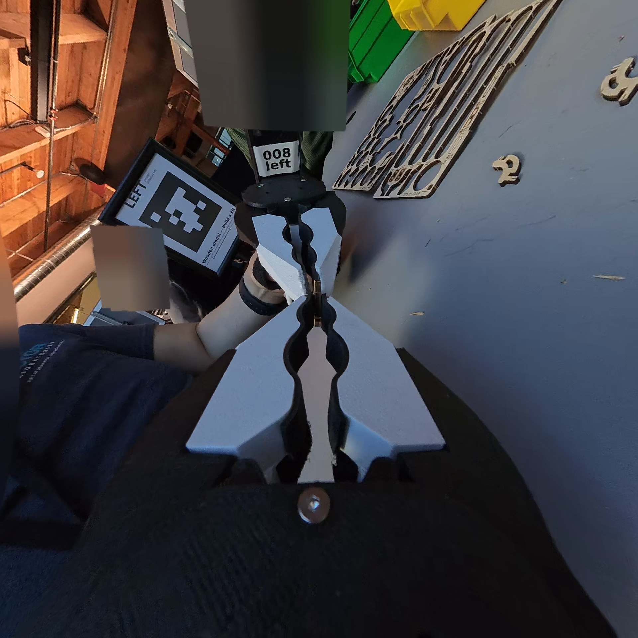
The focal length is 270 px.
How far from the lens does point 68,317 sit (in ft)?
16.320

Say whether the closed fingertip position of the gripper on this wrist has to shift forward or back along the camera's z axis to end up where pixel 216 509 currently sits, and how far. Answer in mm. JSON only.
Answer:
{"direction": "back", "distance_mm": 104}

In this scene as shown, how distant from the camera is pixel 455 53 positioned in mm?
281

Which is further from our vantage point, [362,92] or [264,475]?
[362,92]

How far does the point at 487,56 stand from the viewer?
0.717 feet

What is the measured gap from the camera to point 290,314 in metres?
0.114

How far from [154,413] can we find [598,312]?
36.0cm

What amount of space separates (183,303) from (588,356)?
1.223m

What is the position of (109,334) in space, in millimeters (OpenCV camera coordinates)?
(-299, 23, 382)

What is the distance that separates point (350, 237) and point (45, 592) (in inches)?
14.38

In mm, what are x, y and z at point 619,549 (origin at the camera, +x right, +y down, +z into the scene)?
(75, 58, 67)

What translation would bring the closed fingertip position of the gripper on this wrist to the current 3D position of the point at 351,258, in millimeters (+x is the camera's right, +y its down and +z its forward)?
(34, -47, 110)

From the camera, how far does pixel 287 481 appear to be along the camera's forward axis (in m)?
0.176

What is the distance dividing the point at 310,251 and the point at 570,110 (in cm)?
15.6

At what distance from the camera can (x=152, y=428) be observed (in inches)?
2.69

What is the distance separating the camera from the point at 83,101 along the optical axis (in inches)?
167.16

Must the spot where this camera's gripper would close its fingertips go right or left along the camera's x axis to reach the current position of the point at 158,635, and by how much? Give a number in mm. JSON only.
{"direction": "left", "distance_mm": 21}

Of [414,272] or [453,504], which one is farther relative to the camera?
[414,272]

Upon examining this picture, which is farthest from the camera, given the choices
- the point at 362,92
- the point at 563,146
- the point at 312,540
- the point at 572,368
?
the point at 362,92

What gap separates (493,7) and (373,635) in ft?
1.495

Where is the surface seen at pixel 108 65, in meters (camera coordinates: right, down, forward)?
(-3.046, -3.661, 3.867)

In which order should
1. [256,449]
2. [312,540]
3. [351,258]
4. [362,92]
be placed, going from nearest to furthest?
1. [312,540]
2. [256,449]
3. [351,258]
4. [362,92]

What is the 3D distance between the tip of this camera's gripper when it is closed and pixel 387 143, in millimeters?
274

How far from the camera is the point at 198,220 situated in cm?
74.1

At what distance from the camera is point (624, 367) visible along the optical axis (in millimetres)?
81

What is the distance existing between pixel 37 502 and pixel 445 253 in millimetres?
358

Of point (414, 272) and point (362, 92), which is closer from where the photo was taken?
point (414, 272)
